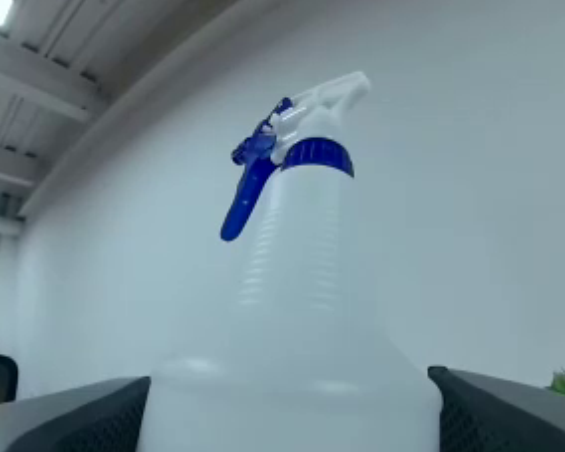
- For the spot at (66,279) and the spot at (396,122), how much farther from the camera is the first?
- 1.59 m
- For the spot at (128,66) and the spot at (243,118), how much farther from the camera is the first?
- 0.89 m
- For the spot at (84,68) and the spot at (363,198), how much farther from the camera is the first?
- 1.46 m
